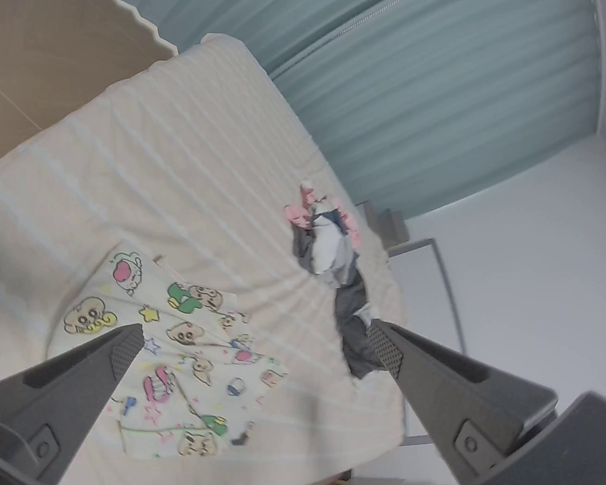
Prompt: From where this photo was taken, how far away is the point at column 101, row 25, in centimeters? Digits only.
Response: 60.9

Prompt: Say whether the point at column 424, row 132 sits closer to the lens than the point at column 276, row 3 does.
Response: No.

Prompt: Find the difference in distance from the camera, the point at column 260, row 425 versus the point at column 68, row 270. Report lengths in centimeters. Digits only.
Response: 19.0

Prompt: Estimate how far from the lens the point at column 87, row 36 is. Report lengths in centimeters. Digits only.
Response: 54.3

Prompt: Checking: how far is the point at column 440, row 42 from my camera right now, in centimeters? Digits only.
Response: 103.4

